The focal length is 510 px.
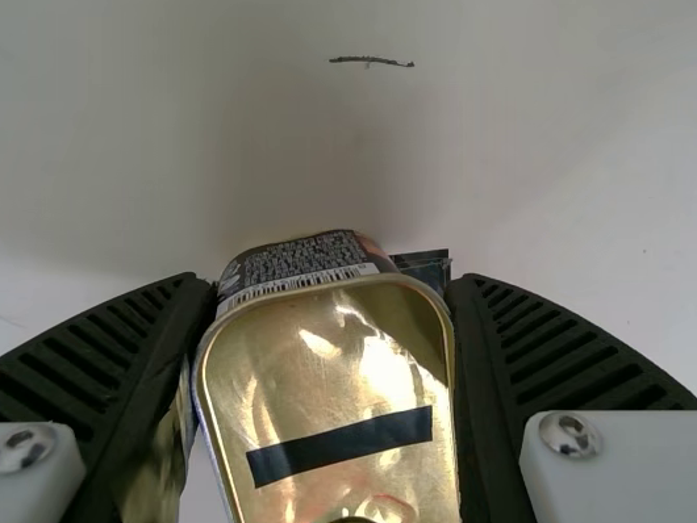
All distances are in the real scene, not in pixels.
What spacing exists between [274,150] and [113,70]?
42 mm

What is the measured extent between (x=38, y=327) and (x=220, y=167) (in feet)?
0.219

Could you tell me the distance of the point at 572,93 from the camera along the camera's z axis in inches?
5.53

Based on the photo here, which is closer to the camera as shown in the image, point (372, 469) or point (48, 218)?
point (372, 469)

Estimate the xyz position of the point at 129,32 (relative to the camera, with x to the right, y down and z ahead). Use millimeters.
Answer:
(-52, -54, 120)

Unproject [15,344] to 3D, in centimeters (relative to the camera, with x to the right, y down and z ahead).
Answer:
(-9.1, 2.3, 14.3)

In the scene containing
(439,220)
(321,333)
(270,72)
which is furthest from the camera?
(439,220)

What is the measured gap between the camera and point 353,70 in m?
0.130

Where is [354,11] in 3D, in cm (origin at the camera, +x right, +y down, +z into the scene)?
(0.1, -6.2, 12.5)

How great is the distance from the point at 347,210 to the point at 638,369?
0.083m

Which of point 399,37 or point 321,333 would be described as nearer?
point 321,333

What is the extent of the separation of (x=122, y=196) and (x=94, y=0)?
4.6cm

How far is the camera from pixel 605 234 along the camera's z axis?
15.8 cm

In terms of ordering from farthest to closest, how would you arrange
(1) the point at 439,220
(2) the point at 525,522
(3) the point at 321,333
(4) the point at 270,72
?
(1) the point at 439,220, (4) the point at 270,72, (3) the point at 321,333, (2) the point at 525,522

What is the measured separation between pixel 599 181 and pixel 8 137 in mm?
160

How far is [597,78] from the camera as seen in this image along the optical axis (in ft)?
0.458

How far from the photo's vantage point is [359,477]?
11.0 centimetres

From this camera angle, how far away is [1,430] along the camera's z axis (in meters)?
0.069

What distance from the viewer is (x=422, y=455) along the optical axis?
11.1cm

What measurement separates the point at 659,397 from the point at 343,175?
9.0 centimetres

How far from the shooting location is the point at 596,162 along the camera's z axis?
0.488 feet

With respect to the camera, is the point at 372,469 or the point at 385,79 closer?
the point at 372,469

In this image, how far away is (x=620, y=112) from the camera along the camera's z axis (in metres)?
0.144
